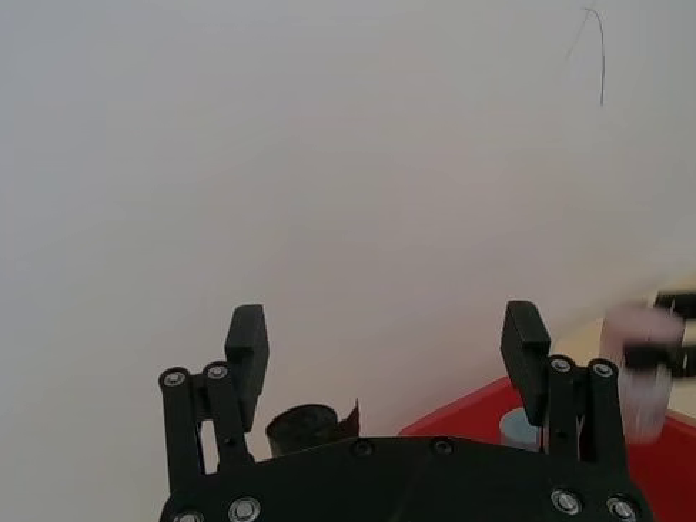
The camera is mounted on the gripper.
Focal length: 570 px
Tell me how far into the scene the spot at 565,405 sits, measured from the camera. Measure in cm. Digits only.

13.6

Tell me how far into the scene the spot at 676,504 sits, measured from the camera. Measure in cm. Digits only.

42.3

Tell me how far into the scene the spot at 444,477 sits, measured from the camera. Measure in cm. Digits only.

10.7

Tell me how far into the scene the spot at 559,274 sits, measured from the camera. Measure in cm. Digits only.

65.4

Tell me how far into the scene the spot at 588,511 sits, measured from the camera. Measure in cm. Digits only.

9.9

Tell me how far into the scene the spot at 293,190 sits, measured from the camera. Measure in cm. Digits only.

49.6

